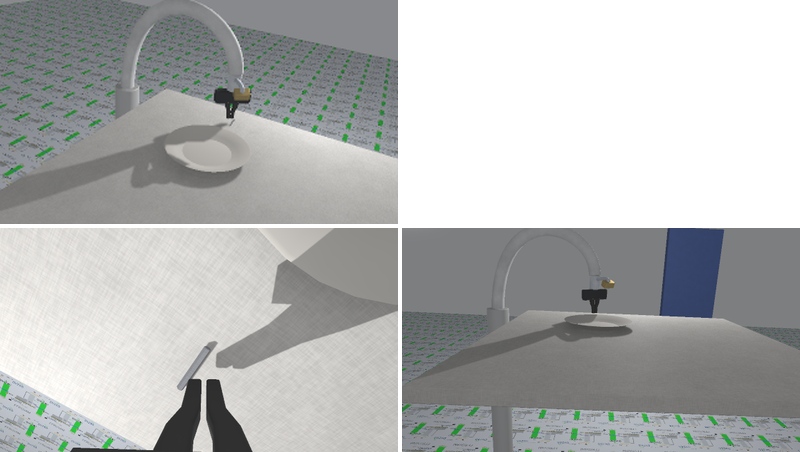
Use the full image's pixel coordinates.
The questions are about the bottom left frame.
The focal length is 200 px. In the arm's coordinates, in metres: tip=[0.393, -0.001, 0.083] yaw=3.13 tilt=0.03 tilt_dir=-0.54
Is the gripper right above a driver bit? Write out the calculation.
Driver bit: at (193, 367)
Spot straight below the gripper: (204, 374)
Offset right in the picture ≈ -0.008 m
Offset up in the picture ≈ 0.008 m
Picture right, in the arm's axes = (cos(yaw), sin(yaw)) = (cos(3.13), sin(3.13)) = (-1.000, 0.012)
Picture up, in the arm's axes = (-sin(yaw), cos(yaw)) = (-0.012, -1.000)
Move = offset right · picture right + offset up · picture up = -0.008 · (-1.000, 0.012) + 0.008 · (-0.012, -1.000) = (0.008, -0.008) m
Goal = tip + move = (0.393, -0.001) + (0.008, -0.008) = (0.401, -0.009) m
Distance to move = √(0.008² + (-0.008)²) = 0.011 m
Lined up (within 0.02 m)? 0.011 < 0.02, so yes
